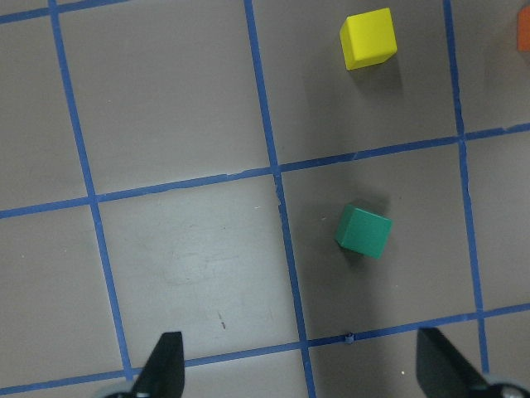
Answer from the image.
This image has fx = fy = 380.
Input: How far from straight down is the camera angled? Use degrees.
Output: around 5 deg
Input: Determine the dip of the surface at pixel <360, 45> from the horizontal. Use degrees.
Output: around 2 deg
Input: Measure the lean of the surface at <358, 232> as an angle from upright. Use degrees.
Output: around 89 deg
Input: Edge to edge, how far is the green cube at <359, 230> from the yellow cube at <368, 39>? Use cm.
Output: around 16 cm
